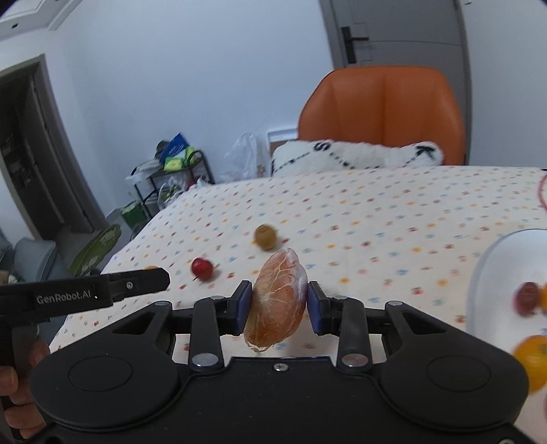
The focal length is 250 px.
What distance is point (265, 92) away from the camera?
4.713 ft

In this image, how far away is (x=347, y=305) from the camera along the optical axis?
92mm

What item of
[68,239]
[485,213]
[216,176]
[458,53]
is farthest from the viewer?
[68,239]

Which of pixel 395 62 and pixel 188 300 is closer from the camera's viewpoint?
pixel 188 300

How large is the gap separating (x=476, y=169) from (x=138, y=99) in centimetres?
208.0

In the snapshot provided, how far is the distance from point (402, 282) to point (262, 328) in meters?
0.14

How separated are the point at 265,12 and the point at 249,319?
164.4cm

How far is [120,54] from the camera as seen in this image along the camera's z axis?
1341 mm

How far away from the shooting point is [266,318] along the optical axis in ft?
0.39

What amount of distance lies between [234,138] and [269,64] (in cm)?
56.5

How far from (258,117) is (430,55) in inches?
46.22

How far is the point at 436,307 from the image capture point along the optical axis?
0.17 meters

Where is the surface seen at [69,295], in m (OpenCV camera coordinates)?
(-0.111, 0.037, 0.096)

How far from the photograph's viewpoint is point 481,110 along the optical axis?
40.41 inches

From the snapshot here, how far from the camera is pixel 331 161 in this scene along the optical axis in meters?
0.62

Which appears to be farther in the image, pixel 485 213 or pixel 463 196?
pixel 463 196

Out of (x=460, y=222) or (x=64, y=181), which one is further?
(x=64, y=181)

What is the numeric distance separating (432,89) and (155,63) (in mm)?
1760

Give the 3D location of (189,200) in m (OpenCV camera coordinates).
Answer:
(-0.161, -0.044, 0.433)

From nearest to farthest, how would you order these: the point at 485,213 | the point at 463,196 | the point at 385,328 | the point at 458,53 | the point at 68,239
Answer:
the point at 385,328 < the point at 485,213 < the point at 463,196 < the point at 458,53 < the point at 68,239

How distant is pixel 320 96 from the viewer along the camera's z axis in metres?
0.68

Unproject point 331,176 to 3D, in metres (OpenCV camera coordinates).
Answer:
(0.080, -0.078, 0.391)

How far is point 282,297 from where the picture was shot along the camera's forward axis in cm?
12.5
